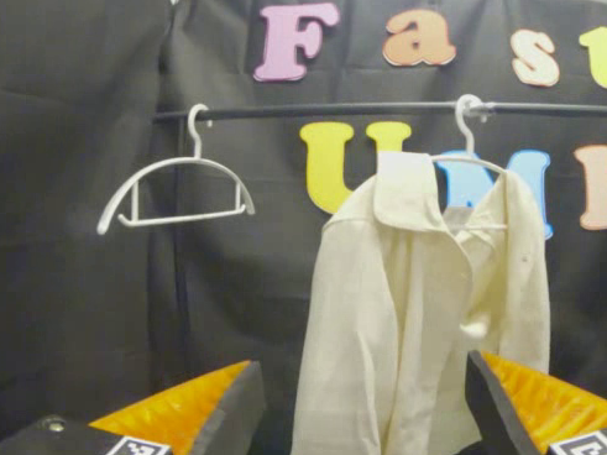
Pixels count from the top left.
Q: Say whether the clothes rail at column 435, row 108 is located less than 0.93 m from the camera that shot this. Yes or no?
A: yes
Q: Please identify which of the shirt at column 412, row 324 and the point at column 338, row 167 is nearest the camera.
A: shirt at column 412, row 324
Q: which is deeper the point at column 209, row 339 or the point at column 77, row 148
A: point at column 209, row 339
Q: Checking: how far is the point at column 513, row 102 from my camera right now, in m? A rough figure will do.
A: 0.96
